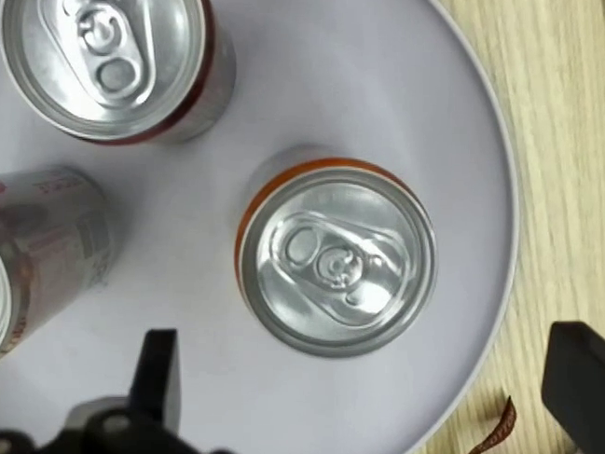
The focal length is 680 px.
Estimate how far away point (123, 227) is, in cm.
29.2
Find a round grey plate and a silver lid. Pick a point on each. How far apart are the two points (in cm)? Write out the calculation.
Round grey plate: pixel (363, 84), depth ≈ 27.3 cm
Silver lid: pixel (105, 14), depth ≈ 17.4 cm
Difference across the image ≈ 8.5 cm
Depth difference = 27.3 − 17.4 = 9.9 cm
Distance = √(difference across the image² + depth difference²) = √(8.5² + 9.9²) = 13.0 cm
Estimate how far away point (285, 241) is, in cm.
18.6
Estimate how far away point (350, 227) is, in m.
0.183
